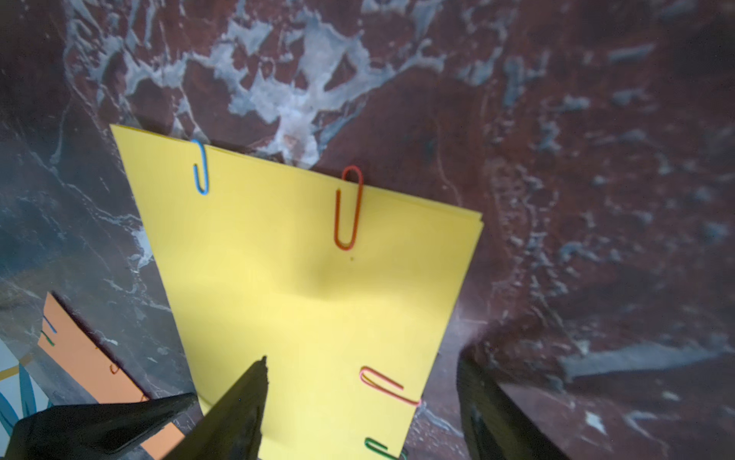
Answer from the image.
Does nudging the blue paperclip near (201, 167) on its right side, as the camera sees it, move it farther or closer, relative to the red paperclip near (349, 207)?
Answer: Farther.
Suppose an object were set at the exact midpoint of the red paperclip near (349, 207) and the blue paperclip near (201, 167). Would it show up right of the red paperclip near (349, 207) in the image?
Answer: No.
